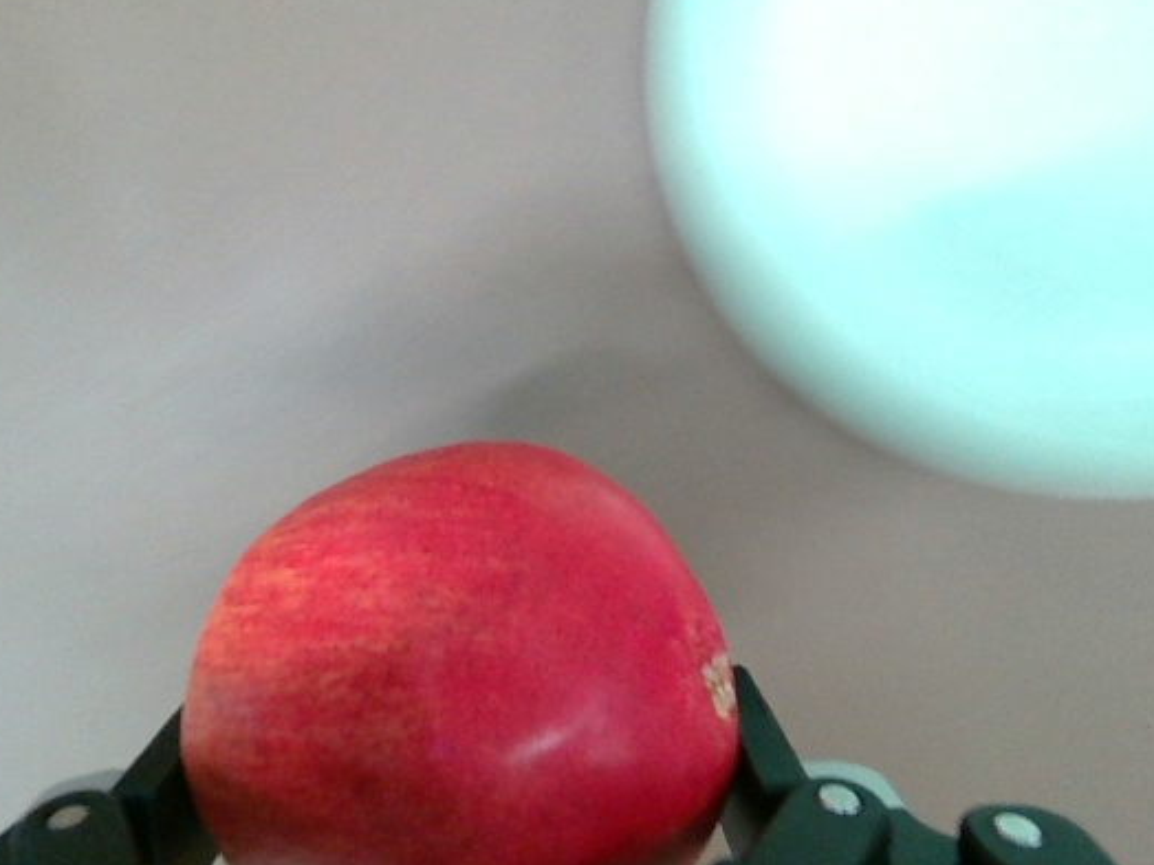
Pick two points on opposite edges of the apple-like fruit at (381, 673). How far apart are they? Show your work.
Actual size ~ 7.5 cm
Edge pixels: (192, 673), (730, 673)
Size in pixels = 730 - 192 = 538 px
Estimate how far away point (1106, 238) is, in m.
0.218
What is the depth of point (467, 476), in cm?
12.4
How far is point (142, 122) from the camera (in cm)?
29.0
